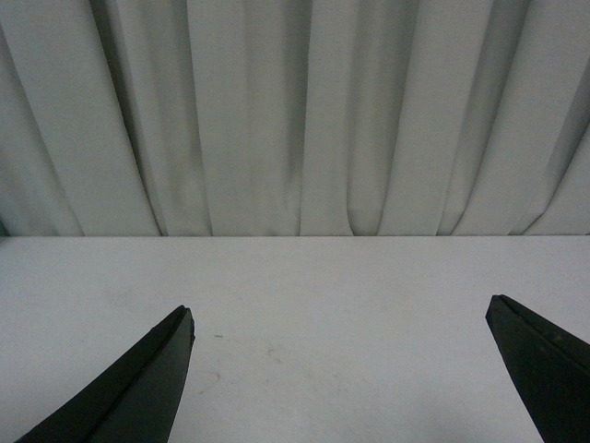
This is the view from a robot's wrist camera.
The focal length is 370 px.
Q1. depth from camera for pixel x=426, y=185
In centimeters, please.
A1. 53.0 centimeters

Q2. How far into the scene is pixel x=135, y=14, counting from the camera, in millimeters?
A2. 415 millimeters

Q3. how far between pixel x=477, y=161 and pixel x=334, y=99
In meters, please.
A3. 0.233 meters

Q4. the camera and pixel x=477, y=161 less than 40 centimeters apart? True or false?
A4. false

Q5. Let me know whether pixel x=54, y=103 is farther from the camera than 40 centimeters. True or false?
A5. true

